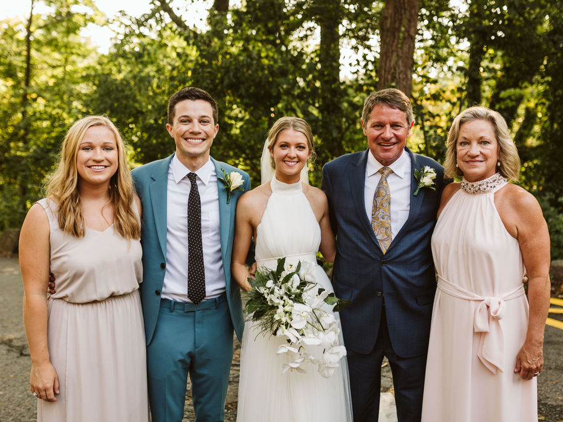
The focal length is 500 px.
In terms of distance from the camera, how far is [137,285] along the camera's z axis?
9.61 feet

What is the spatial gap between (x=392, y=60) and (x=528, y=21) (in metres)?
3.08

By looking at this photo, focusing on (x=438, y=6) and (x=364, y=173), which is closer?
(x=364, y=173)

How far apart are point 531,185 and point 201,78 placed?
6.52 meters

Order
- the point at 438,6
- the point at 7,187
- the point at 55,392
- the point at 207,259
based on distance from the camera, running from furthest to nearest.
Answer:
the point at 7,187 → the point at 438,6 → the point at 207,259 → the point at 55,392

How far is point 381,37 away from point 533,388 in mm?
5052

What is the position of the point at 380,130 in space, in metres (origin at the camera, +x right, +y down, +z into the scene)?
(0.65, -0.52, 3.23)

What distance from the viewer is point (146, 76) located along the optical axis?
8.95m

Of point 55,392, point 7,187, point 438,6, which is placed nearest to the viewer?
point 55,392

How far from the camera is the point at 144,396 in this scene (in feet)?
9.65

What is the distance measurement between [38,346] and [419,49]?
7.31m

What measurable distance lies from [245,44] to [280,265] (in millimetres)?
5529

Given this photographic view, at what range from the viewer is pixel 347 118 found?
24.8ft

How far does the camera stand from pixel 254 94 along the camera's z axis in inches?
299

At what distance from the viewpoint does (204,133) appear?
3.25 metres

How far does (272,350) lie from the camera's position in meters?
3.06

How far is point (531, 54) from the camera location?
8669mm

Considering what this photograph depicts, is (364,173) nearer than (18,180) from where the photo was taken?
Yes

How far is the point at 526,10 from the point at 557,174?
3.53 m

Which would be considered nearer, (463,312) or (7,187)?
(463,312)

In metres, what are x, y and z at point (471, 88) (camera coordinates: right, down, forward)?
(3.23, -2.08, 8.44)

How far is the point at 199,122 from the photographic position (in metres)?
3.23

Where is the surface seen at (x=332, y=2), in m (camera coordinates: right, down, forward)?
(0.81, -3.29, 7.88)
